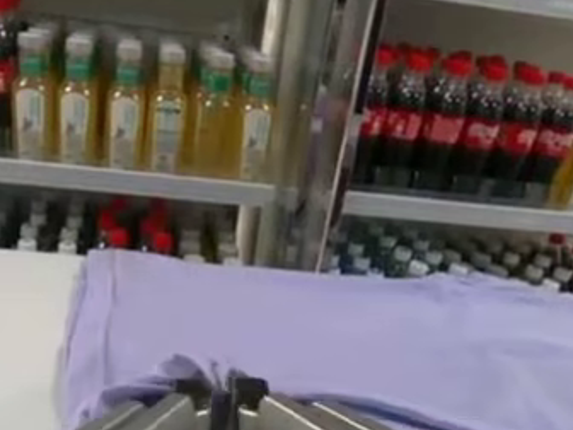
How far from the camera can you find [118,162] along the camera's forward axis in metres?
0.897

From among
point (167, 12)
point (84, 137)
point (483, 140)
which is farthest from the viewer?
point (167, 12)

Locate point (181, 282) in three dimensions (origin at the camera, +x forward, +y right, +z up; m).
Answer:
(0.373, -0.071, -0.045)

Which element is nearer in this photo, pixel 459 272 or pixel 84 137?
pixel 84 137

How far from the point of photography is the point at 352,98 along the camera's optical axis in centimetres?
83.1

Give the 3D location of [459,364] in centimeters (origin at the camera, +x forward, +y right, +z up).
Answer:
(35.2, 10.0, -8.9)

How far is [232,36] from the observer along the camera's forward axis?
123.3cm

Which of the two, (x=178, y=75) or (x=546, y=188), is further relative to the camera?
(x=546, y=188)

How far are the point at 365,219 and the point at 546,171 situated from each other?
349mm

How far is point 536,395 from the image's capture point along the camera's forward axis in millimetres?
336

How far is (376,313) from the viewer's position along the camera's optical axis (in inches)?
15.39

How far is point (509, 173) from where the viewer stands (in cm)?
109.4

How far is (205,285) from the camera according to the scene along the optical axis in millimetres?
375

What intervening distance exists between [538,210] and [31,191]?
963 millimetres

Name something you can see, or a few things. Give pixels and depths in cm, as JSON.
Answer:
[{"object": "shirt", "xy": [406, 354], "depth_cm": 34.9}]

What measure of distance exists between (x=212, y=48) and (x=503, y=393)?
0.773m

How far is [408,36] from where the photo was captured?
131.9 cm

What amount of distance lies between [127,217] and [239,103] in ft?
0.997
